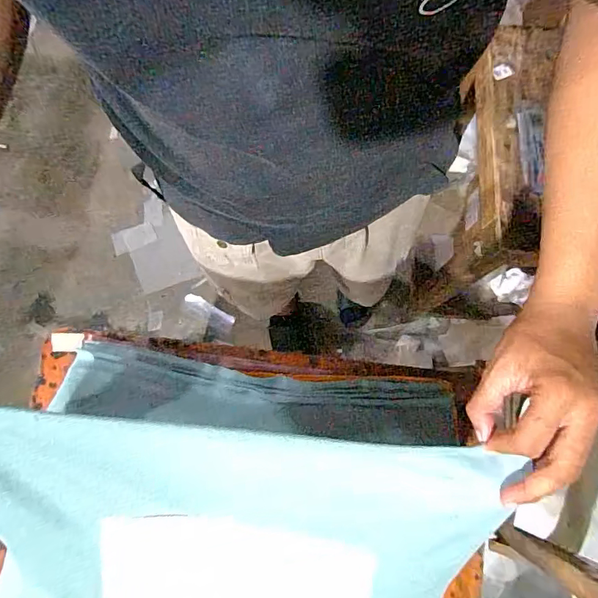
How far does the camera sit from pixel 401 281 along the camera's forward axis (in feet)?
4.30

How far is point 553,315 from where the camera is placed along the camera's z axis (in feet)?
1.03

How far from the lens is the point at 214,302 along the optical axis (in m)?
1.42

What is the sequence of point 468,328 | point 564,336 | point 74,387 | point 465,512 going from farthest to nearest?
point 468,328 > point 74,387 > point 465,512 > point 564,336

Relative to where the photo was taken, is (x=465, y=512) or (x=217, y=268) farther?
(x=217, y=268)

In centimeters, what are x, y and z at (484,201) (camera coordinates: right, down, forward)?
(30.1, -15.8, 66.7)

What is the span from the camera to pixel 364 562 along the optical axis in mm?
438

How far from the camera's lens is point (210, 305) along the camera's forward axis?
1403 millimetres

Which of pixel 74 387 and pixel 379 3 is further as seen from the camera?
pixel 74 387

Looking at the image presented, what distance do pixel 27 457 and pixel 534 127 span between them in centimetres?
77.7

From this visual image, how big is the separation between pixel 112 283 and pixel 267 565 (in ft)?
3.92

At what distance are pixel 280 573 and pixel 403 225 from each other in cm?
48.0

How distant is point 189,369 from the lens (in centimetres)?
57.2

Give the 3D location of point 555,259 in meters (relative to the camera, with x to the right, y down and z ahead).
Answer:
(0.204, -0.032, 0.325)

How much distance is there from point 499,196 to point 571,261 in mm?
353

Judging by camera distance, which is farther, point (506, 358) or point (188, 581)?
point (188, 581)

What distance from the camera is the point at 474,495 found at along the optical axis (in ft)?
1.25

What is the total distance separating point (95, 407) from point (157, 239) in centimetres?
102.9

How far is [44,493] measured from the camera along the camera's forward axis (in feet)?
1.32

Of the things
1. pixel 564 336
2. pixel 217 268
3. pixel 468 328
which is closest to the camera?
pixel 564 336

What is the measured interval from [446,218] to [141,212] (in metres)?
0.99

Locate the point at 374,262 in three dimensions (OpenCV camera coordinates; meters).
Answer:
(0.130, -0.061, 0.709)

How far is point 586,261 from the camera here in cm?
31.3
